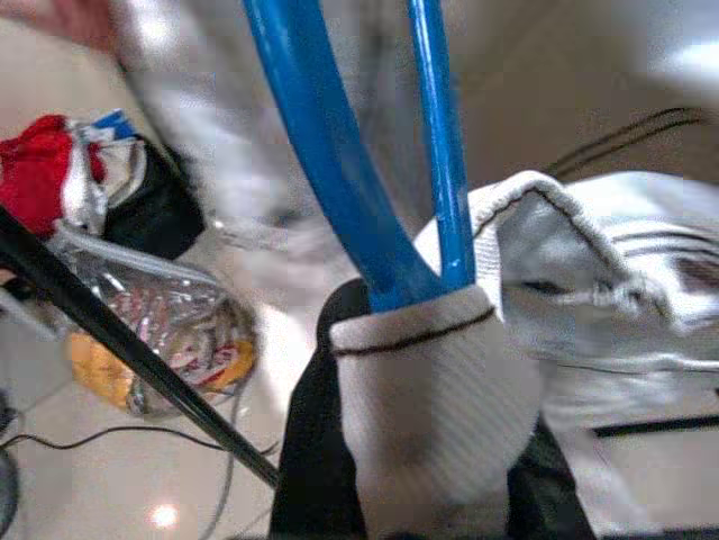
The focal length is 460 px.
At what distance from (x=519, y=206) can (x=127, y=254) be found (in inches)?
34.84

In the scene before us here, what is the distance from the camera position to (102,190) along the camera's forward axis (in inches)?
44.91

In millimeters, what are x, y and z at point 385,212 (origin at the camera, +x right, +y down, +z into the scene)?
(3, -8, 63)

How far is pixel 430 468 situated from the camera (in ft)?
0.206

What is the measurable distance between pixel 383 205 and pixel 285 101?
1.8 centimetres

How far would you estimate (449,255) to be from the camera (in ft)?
0.231

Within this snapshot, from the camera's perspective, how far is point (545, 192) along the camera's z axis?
0.085 metres

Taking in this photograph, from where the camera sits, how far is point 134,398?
0.890 metres

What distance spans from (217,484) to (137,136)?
97.5cm

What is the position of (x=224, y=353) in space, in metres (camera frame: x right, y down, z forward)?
(-0.271, 0.166, 0.905)

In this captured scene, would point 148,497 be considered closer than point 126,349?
No

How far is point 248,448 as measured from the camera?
594mm

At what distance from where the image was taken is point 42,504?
89.1 centimetres

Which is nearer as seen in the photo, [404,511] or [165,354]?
[404,511]

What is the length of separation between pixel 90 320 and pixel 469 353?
0.400m

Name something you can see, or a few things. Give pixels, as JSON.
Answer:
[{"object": "blue hanger", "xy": [338, 169]}]

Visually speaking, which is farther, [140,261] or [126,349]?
[140,261]

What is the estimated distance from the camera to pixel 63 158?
1.118 metres
